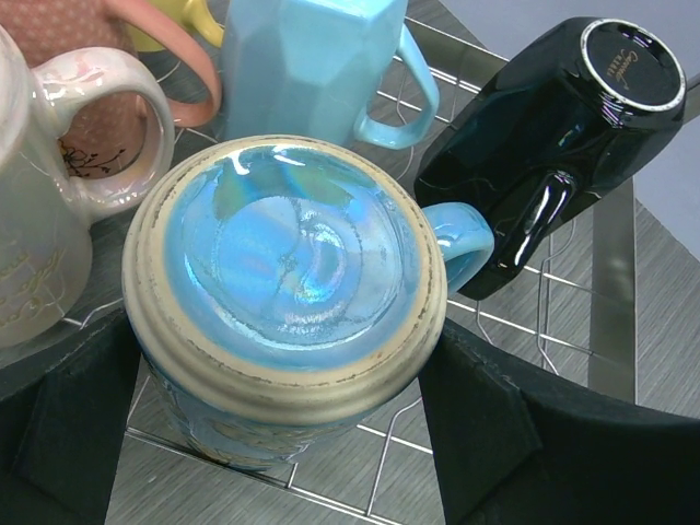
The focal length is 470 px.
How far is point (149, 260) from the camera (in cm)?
10.6
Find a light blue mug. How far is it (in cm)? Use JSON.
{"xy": [289, 279], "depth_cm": 11.1}
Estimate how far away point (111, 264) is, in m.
0.276
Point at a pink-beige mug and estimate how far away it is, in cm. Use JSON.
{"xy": [54, 26], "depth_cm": 16.3}
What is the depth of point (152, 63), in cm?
31.4
